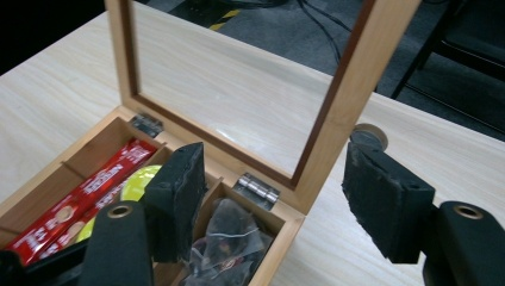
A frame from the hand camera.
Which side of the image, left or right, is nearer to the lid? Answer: left
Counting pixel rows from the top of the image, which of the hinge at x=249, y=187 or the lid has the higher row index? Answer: the hinge
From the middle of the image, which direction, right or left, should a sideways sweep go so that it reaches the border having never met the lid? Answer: right
